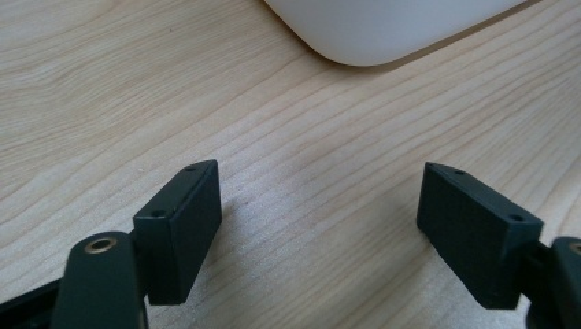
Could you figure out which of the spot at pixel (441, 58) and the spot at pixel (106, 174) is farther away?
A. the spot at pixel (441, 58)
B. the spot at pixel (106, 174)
A.
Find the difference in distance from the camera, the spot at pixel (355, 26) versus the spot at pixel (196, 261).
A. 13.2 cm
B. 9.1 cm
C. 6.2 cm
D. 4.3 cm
D.
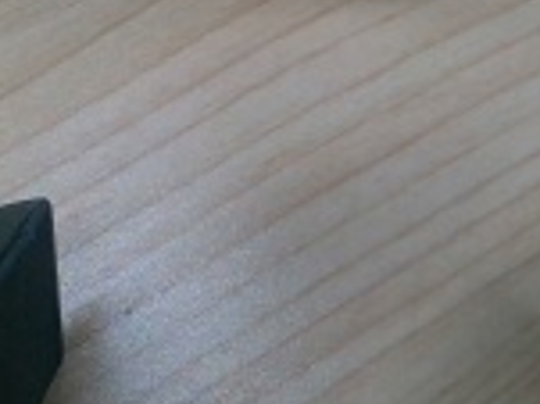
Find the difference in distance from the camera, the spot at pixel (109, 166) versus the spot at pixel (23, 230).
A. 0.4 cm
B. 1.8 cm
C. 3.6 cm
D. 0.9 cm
C.
